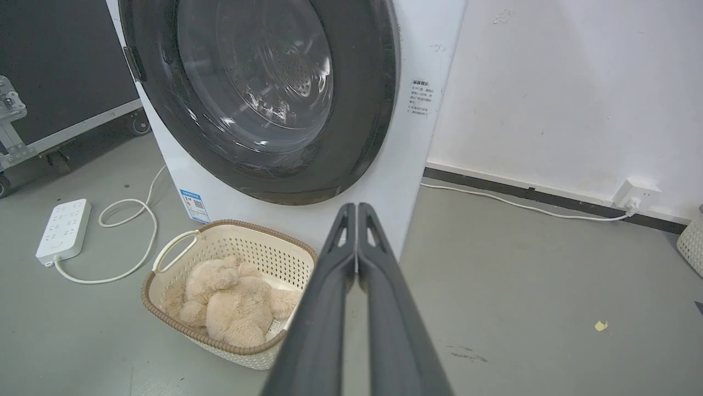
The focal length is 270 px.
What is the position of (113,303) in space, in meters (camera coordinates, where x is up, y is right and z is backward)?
(-0.252, -0.552, -0.610)

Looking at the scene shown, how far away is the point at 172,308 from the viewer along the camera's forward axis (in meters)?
0.52

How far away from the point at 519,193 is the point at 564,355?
22.38 inches

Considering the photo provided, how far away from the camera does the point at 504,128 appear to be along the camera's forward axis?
88.0 centimetres

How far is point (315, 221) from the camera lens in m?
0.61

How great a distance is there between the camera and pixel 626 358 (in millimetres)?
557

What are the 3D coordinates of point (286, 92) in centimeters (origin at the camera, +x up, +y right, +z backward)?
(19.0, -11.8, -49.9)

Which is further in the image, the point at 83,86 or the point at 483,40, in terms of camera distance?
the point at 83,86

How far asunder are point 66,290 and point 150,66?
594 millimetres

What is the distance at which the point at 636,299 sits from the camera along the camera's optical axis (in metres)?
0.67

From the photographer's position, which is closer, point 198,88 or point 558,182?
point 198,88

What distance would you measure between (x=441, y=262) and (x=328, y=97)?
0.55 m

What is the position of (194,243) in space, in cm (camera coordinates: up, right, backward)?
(-10.6, -34.2, -58.8)

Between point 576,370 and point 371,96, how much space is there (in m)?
0.69

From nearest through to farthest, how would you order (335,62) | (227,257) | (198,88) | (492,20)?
1. (335,62)
2. (198,88)
3. (227,257)
4. (492,20)

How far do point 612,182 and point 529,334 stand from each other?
24.81 inches

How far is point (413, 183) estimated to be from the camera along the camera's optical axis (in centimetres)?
46.4

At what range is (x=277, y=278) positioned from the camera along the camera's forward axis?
664 mm

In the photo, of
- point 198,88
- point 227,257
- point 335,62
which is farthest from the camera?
point 227,257

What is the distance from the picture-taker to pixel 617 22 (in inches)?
25.17

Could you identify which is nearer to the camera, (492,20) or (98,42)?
(492,20)

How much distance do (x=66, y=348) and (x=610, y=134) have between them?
1485 millimetres

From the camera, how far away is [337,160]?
441 millimetres
